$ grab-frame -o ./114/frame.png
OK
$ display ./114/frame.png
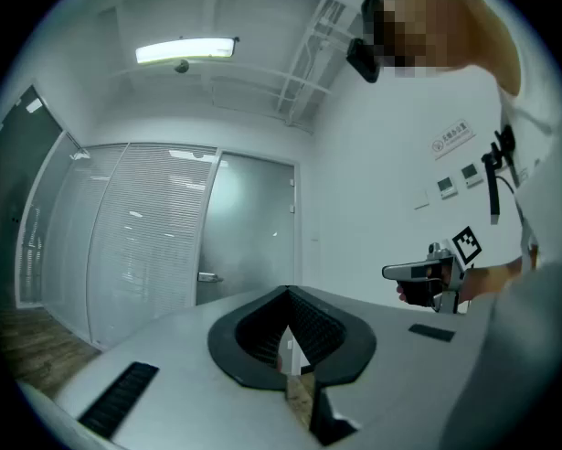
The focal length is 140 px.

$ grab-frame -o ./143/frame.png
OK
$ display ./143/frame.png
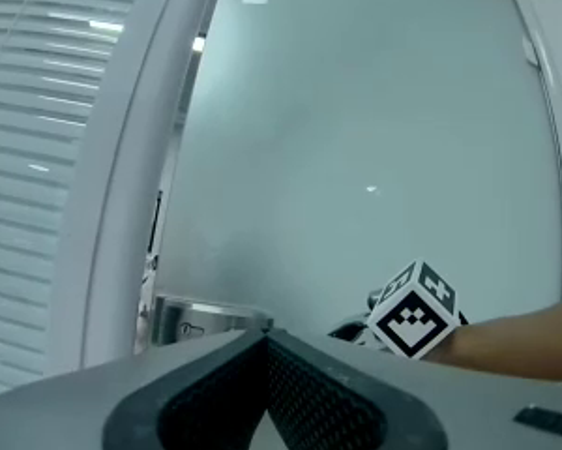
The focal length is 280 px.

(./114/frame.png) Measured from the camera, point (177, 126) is 1.20 metres away.
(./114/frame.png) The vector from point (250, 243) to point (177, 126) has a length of 1.65 metres.
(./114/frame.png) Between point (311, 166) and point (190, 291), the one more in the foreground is point (190, 291).
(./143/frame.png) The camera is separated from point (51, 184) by 0.21 metres.
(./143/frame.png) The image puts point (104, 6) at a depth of 0.22 metres.
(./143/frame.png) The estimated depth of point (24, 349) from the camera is 0.21 metres.
